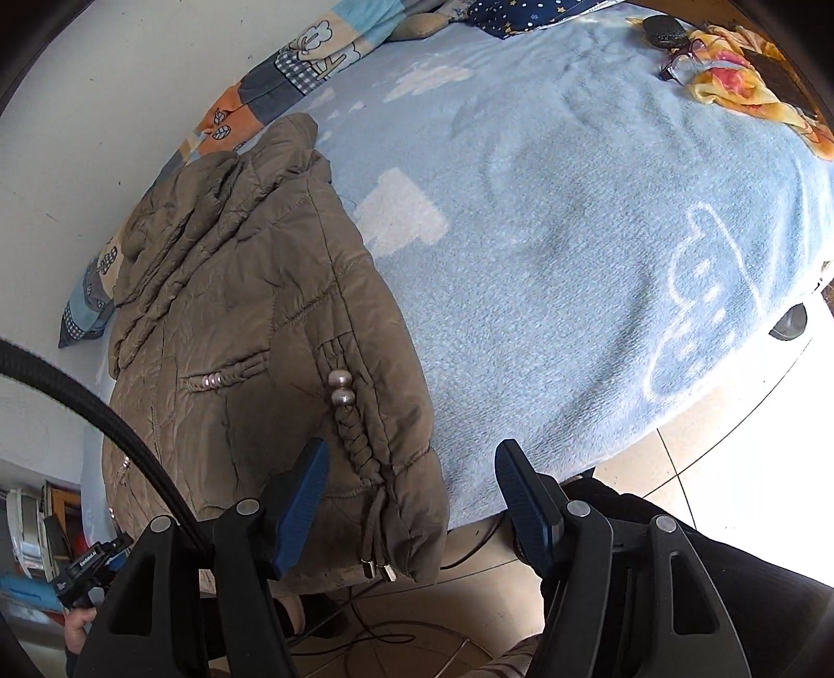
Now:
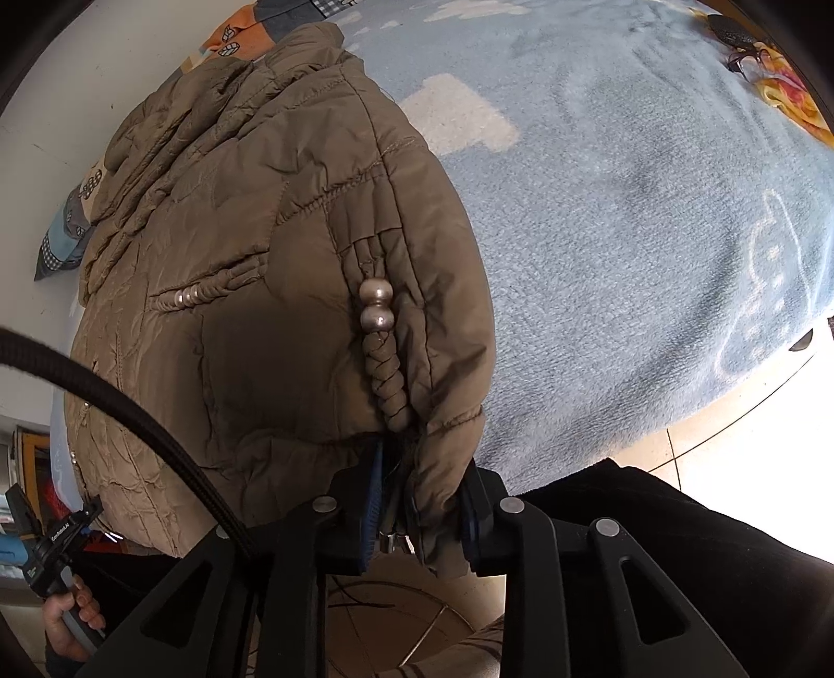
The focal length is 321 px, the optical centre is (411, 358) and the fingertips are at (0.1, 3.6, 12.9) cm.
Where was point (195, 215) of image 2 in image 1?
[211, 314]
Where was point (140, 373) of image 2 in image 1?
[177, 439]
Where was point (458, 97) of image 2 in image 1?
[403, 194]
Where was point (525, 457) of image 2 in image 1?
[474, 489]
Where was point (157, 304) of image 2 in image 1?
[187, 385]
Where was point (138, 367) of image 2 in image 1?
[175, 435]
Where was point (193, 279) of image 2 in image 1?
[215, 368]
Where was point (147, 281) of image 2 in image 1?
[175, 364]
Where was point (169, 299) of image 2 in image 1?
[197, 381]
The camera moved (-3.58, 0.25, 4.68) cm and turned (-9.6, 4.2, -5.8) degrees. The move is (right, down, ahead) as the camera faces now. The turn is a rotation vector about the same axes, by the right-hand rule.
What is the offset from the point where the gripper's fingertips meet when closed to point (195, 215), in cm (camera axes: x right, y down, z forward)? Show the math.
In image 1: (211, 314)
Lens distortion: too large to triangulate
Estimated depth ≈ 16.0 cm
Right of the camera ≈ -14.2 cm
Down from the camera ≈ -9.5 cm
Offset = (right, down, depth) − fingertips = (-14.2, -9.5, 16.0) − (0.1, 3.6, 12.9) = (-14.3, -13.1, 3.1) cm
If I closed now, would that point be between the fingertips? no
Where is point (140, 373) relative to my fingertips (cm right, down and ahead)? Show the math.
In image 1: (177, 439)
Lens distortion: too large to triangulate
Estimated depth ≈ 15.7 cm
Right of the camera ≈ -18.1 cm
Down from the camera ≈ 1.0 cm
Offset = (right, down, depth) − fingertips = (-18.1, 1.0, 15.7) − (0.1, 3.6, 12.9) = (-18.2, -2.6, 2.8) cm
If I closed now, would that point be between the fingertips? no
